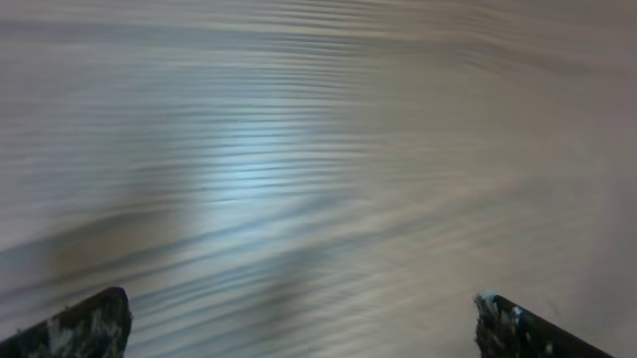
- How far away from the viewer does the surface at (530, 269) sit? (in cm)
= 25.7
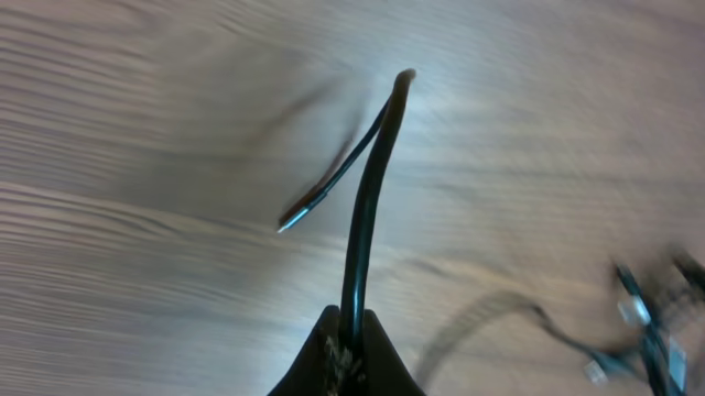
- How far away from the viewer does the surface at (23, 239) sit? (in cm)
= 23.7
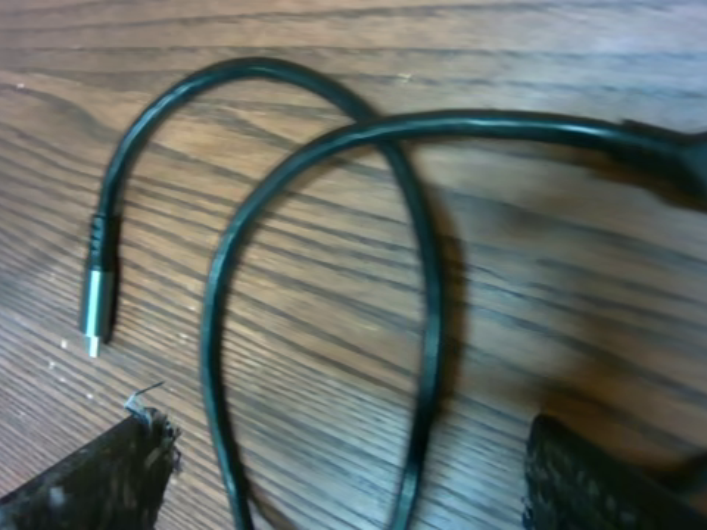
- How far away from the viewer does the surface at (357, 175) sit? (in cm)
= 11.1
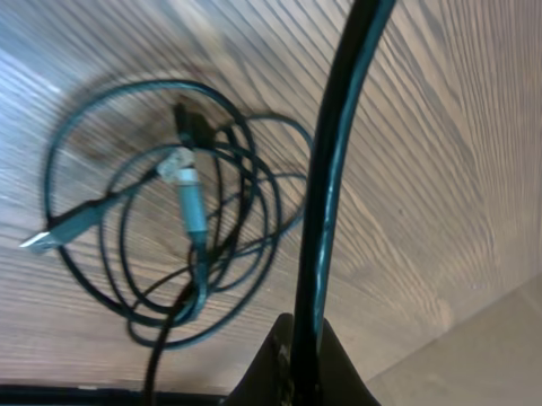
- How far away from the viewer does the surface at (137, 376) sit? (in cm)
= 44.7
